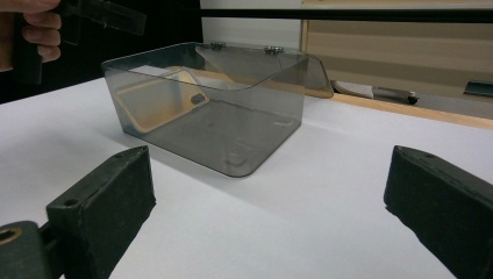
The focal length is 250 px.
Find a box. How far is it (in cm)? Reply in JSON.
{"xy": [207, 98], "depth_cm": 23.4}
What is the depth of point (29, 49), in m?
0.282
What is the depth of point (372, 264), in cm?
18.0
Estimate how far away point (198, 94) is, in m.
0.239
